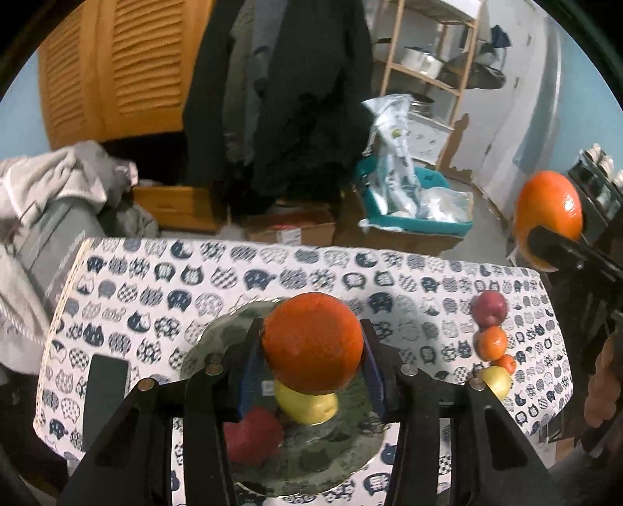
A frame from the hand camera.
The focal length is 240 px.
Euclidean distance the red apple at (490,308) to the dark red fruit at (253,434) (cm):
42.6
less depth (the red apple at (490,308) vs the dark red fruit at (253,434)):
dark red fruit
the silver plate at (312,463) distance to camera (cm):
20.9
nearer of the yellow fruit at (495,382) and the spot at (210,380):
spot at (210,380)
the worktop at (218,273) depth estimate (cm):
35.0
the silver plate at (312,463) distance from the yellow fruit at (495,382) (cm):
28.6
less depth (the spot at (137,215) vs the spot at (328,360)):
spot at (328,360)
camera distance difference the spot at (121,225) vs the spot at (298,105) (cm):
17.9
